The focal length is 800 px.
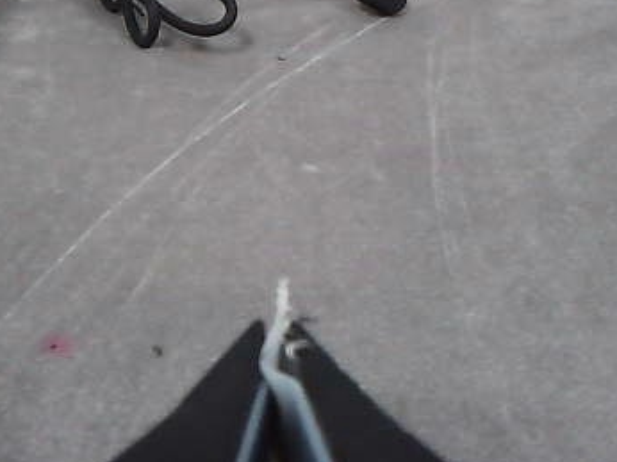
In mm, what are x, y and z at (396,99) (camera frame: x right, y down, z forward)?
(48, -71, 432)

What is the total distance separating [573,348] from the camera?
290 millimetres

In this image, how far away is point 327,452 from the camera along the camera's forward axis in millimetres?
88

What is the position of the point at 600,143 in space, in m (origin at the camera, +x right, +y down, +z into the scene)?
(0.144, -0.044, 0.403)

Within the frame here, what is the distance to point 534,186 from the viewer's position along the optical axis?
1.215 feet

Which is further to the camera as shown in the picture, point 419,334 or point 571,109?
point 571,109

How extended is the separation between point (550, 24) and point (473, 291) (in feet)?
0.930

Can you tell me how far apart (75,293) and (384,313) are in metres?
0.114

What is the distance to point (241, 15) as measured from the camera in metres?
0.512

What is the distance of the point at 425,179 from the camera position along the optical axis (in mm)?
370

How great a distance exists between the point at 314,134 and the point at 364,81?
2.60 inches

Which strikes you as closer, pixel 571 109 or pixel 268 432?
pixel 268 432

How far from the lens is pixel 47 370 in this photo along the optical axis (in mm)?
267

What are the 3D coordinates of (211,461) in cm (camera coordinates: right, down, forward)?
(-1.0, 2.4, 8.6)

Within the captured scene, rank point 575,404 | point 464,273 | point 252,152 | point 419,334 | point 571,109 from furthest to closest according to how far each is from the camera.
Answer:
point 571,109 > point 252,152 > point 464,273 > point 419,334 > point 575,404

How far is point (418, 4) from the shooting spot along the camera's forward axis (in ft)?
1.776

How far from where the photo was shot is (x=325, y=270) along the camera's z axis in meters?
0.316

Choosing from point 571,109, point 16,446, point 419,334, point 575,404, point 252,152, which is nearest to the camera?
point 16,446

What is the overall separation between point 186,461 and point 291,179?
28.3 cm

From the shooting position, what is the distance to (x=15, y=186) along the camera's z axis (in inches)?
13.68

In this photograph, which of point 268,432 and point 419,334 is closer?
point 268,432

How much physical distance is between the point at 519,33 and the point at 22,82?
0.303 meters

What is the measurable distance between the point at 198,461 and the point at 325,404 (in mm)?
20
